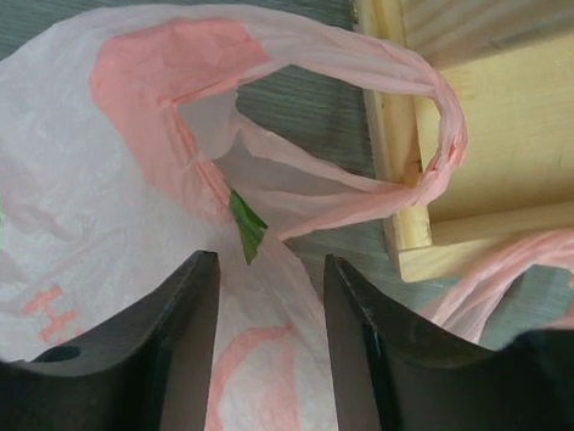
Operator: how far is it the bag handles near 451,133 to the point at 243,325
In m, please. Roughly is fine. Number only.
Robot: 0.10
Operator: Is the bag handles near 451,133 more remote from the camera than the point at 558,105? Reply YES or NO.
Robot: NO.
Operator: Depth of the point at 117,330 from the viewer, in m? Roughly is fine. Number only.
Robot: 0.09
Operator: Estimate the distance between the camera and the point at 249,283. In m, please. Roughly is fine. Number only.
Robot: 0.16
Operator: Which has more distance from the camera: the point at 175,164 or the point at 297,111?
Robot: point at 297,111
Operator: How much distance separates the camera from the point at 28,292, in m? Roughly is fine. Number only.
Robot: 0.17
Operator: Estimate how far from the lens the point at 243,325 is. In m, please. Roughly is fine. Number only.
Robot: 0.16
